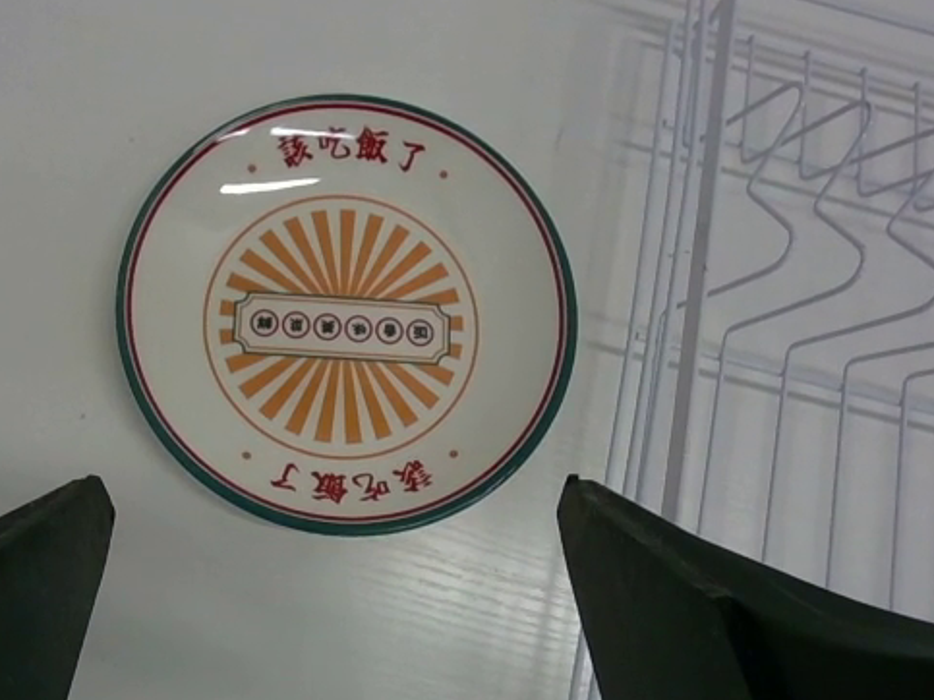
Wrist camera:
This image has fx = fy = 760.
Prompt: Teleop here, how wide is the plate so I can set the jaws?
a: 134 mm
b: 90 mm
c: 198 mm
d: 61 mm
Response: c

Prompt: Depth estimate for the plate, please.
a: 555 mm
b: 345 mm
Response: b

